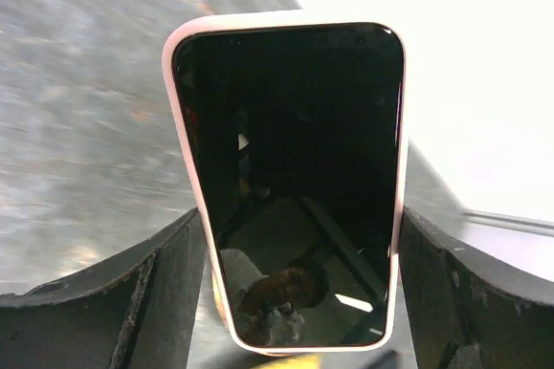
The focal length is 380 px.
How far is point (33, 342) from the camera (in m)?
0.053
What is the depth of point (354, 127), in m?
0.119
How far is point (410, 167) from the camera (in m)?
0.775
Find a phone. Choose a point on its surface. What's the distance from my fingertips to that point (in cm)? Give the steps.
Where the fingertips would meet: pixel (303, 215), depth ≈ 14.9 cm
Phone: pixel (286, 97), depth ≈ 11.5 cm
Ahead = object depth - fingertip depth = 11.5 - 14.9 = -3.4 cm
Right of the fingertips ≈ -0.5 cm
Down from the fingertips ≈ -4.0 cm
Distance = √(ahead² + right² + down²) = √((-3.4)² + (-0.5)² + (-4.0)²) = 5.3 cm
